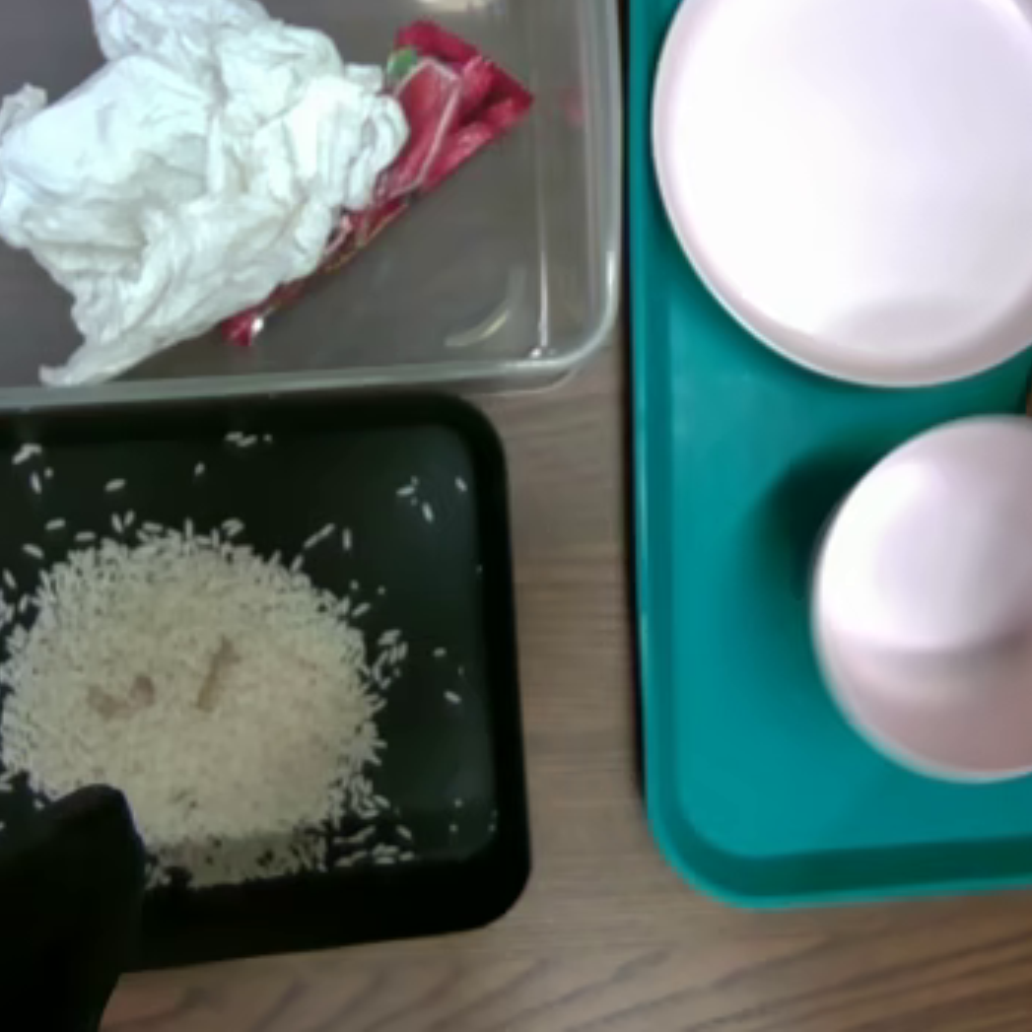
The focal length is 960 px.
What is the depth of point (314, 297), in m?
0.35
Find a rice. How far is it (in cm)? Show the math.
Pixel: (190, 675)
Endpoints: (39, 605), (377, 807)
Size in pixels = √((377 - 39)² + (807 - 605)²) = 394 px
Real size ≈ 14.2 cm
Distance = focal length · real size / size in pixels = 960 · 14.2 / 394 = 34.6 cm
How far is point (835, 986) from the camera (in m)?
0.40
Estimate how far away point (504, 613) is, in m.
0.36
